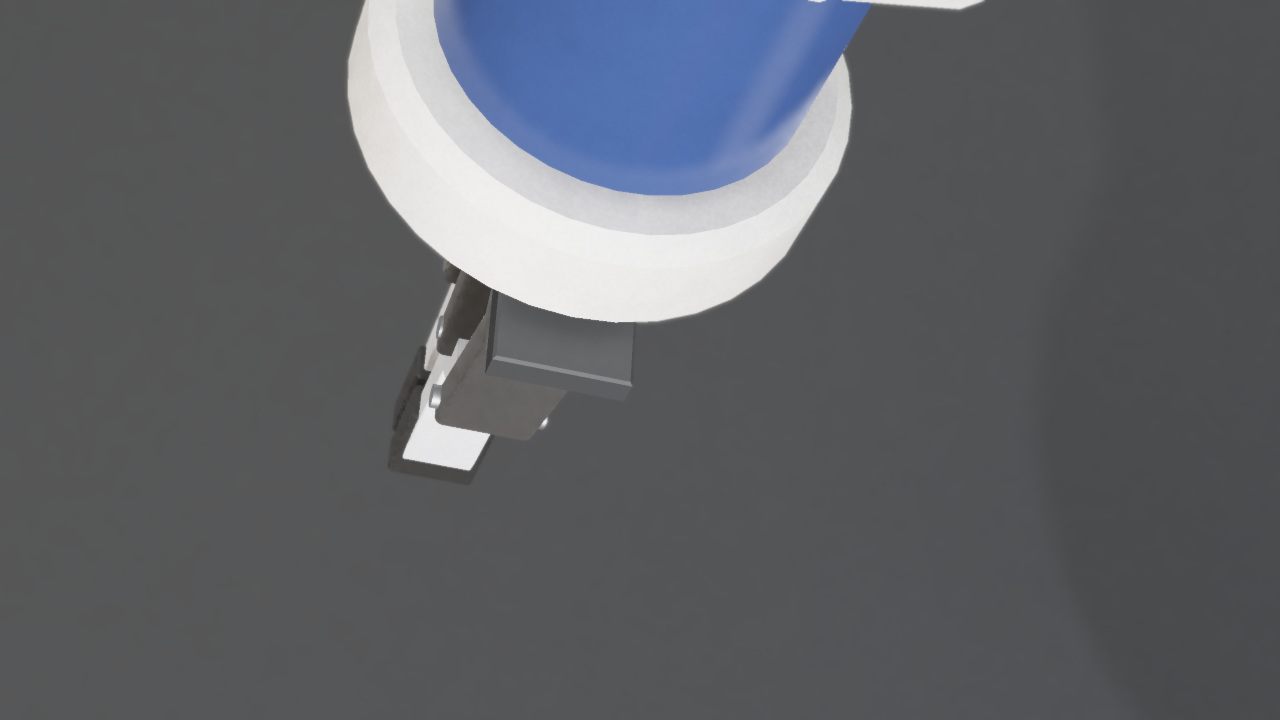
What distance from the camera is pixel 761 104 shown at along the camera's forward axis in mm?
393

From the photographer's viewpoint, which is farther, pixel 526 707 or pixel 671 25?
pixel 526 707

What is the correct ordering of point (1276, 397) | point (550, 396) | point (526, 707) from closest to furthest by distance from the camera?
1. point (550, 396)
2. point (526, 707)
3. point (1276, 397)

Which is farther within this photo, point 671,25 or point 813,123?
point 813,123

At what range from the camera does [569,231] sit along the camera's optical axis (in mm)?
406

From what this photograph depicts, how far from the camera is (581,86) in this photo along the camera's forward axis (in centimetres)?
38.8

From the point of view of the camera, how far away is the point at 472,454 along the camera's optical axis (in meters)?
0.526

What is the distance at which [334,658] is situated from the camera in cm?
88.1

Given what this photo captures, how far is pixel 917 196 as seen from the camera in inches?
38.20

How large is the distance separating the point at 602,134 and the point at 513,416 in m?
0.091

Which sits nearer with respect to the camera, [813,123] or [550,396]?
[813,123]

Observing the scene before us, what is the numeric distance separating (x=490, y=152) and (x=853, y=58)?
1.991 ft

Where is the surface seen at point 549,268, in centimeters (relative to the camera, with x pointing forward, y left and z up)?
(41.1, 1.4, 1.4)

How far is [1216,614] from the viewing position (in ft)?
2.930

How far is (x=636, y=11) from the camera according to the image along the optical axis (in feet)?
1.219

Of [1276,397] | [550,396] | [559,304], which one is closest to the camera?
[559,304]

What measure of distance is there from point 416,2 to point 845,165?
57.0 centimetres

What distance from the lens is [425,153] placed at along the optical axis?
1.337 feet

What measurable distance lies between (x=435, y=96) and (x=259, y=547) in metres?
0.511

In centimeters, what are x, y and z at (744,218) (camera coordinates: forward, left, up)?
(41.5, -1.7, 2.2)

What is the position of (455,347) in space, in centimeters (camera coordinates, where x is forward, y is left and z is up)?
(48.7, 3.4, 0.2)

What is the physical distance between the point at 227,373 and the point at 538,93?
55.5cm

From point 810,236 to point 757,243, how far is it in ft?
1.793
